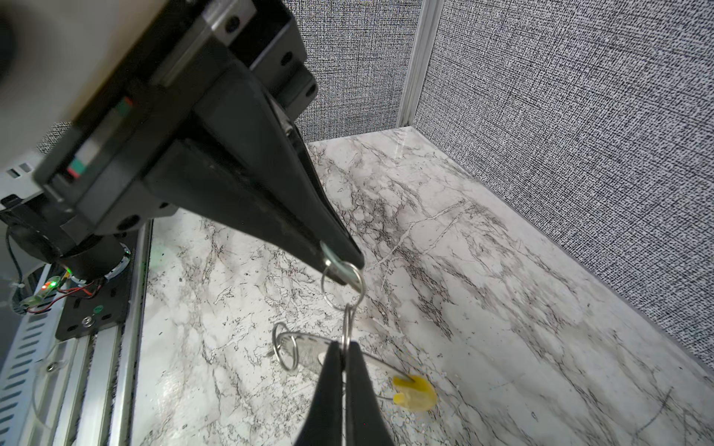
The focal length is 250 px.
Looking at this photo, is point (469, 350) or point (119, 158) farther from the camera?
point (469, 350)

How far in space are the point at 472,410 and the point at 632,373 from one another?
9.67 inches

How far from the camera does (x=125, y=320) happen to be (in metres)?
0.34

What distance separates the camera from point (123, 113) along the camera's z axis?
0.08 metres

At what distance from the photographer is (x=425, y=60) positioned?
735 millimetres

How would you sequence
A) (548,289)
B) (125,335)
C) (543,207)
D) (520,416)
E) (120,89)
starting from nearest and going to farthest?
(120,89) < (520,416) < (125,335) < (548,289) < (543,207)

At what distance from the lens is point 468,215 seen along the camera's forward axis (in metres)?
0.54

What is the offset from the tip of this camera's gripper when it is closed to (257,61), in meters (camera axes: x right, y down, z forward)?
(-0.033, -0.106, 0.003)

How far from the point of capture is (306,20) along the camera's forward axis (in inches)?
22.76

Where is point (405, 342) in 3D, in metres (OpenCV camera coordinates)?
(0.082, 0.168, 0.347)

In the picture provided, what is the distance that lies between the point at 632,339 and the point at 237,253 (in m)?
0.63

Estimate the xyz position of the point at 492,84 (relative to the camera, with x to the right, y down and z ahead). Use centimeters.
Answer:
(34.4, -28.4, 58.7)

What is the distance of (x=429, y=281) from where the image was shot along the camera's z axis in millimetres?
417

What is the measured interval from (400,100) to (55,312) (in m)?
0.88

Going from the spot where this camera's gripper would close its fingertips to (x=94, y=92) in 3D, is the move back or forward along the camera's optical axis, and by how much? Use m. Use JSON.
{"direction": "back", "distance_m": 0.019}

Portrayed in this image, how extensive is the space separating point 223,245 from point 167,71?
40.0 centimetres

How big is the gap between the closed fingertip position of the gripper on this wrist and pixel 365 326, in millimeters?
283

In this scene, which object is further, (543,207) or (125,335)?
(543,207)

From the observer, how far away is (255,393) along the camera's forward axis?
0.29 meters

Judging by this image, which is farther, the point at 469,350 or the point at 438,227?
the point at 438,227

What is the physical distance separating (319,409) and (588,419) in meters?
0.43

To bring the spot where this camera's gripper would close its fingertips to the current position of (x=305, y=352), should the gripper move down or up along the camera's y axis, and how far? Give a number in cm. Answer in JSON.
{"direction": "down", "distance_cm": 12.0}

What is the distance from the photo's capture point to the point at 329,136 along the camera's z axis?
795mm

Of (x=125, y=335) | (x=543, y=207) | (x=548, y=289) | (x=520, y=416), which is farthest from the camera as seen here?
(x=543, y=207)

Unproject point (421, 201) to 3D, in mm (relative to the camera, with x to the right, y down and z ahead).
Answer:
(168, -26, 556)

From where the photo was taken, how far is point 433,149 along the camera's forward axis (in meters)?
0.72

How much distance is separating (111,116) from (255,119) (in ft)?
0.14
